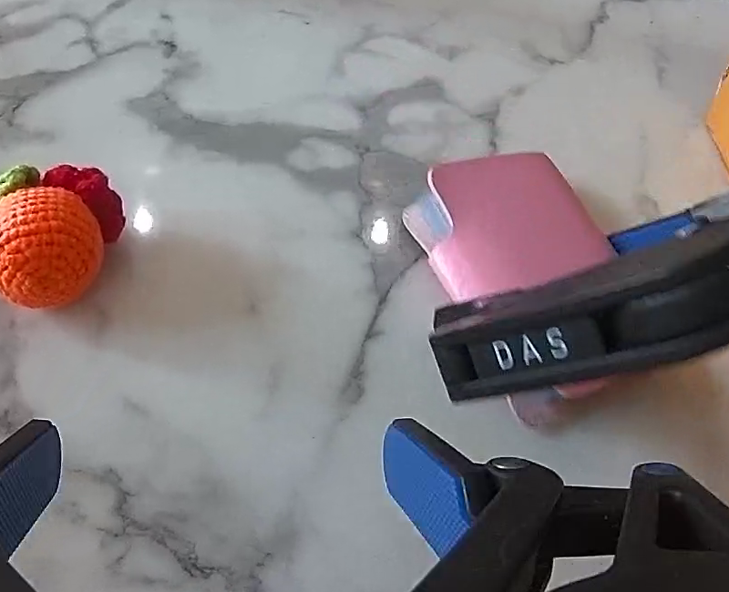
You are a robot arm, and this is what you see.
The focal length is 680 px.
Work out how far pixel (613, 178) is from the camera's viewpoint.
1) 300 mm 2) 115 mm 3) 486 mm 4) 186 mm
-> 1) 300 mm
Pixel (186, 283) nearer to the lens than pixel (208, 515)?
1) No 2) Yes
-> 1) No
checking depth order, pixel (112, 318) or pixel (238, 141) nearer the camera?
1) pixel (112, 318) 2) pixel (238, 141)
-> 1) pixel (112, 318)
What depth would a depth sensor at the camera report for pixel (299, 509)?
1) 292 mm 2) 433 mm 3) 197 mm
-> 3) 197 mm
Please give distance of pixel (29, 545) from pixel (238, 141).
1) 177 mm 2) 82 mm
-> 1) 177 mm
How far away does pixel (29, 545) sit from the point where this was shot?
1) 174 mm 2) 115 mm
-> 1) 174 mm
